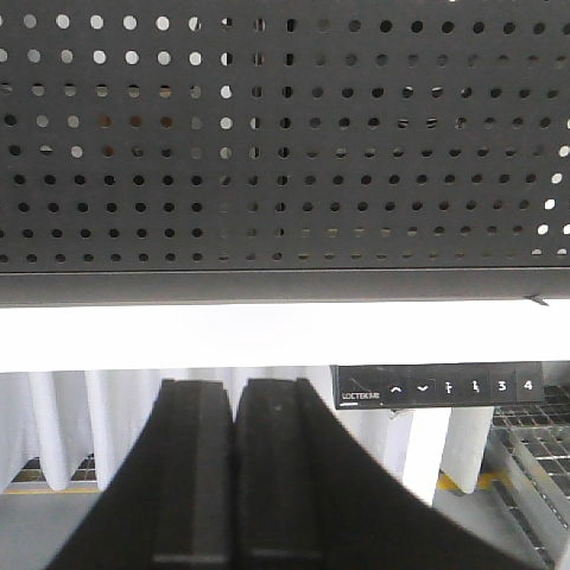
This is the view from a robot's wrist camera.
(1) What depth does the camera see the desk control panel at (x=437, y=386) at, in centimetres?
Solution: 36.4 centimetres
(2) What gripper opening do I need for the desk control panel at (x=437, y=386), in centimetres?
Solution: 2.6 centimetres
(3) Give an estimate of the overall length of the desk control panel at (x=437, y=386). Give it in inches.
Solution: 5.4 inches
